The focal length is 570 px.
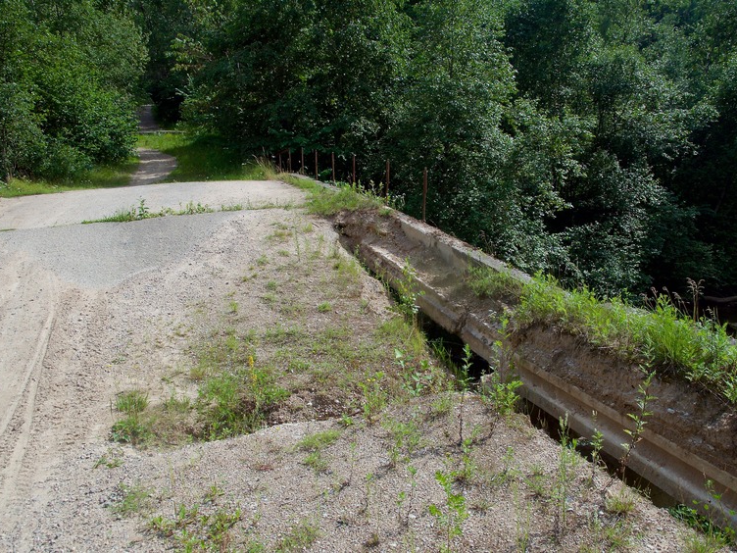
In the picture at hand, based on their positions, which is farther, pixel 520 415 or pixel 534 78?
pixel 534 78

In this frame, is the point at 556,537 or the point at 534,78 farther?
the point at 534,78

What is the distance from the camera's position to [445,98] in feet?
38.1

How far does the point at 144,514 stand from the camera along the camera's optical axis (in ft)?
11.7

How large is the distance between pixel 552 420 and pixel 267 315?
10.6 feet

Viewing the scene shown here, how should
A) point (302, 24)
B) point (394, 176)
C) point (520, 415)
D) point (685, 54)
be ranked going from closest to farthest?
point (520, 415)
point (394, 176)
point (302, 24)
point (685, 54)

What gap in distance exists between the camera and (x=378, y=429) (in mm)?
4468

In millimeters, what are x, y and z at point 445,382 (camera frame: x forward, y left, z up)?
(5444, -742, -1023)

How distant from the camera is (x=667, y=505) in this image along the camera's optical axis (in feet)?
13.4

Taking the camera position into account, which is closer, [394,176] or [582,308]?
[582,308]

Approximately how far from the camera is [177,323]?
629 centimetres

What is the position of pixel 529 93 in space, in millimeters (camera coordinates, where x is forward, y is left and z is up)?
(17271, -4950, 5608)

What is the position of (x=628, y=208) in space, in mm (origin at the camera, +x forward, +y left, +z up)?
(13877, -6452, 1689)

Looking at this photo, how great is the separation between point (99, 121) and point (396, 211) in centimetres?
1421

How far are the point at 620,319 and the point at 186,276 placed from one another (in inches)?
202

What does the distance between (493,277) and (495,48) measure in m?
8.81

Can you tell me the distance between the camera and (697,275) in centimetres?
1477

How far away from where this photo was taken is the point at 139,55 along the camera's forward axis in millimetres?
30785

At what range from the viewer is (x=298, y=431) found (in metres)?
4.53

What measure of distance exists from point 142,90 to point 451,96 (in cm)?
2904

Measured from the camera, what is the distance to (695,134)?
53.3 ft

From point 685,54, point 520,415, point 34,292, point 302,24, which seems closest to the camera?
point 520,415

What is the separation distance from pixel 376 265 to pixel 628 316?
4.05 m
